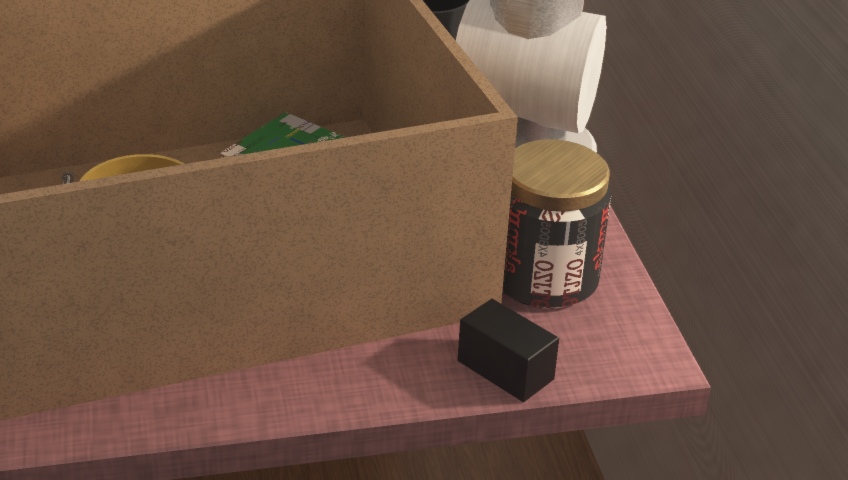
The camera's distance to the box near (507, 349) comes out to 93 centimeters.
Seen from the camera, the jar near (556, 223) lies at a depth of 97 centimeters.
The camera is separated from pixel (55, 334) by 89 centimeters.
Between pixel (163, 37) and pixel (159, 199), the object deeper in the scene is pixel (163, 37).
